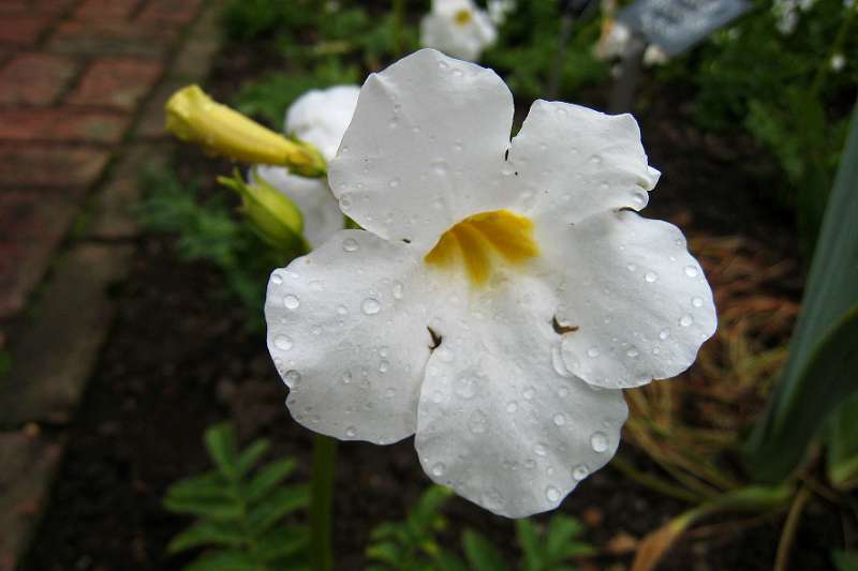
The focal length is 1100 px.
- distance the green flower stem at [322, 502] and the yellow flower bud at [236, 135]
- Estimated: 0.071 m.
- Depth order question: does the green flower stem at [322, 502] come after pixel [368, 299] going away from the camera? Yes or no?
- yes
- Say the depth of the yellow flower bud at [236, 135].
- Around 0.190 m.
- Looking at this photo, what's the depth of the white flower petal at [512, 407]?
- Somewhere near 0.158 m.
- Depth-wise, which is further back, pixel [297, 442] or pixel [534, 467]?
- Pixel [297, 442] is deeper.
- what is distance of pixel [679, 444] to the camera
- Around 0.311 m.
